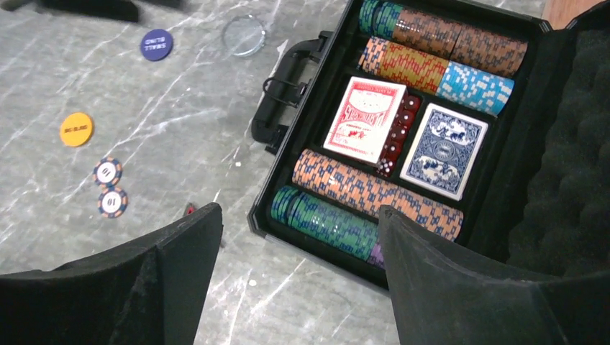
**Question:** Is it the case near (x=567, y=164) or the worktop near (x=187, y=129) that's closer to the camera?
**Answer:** case

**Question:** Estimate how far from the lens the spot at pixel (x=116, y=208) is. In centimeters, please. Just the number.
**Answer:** 39.8

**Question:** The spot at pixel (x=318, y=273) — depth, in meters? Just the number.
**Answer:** 0.353

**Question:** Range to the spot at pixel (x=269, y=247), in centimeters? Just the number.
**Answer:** 36.6

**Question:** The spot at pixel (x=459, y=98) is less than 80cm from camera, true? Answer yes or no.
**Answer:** yes

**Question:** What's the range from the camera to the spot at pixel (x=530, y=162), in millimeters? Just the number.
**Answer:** 288

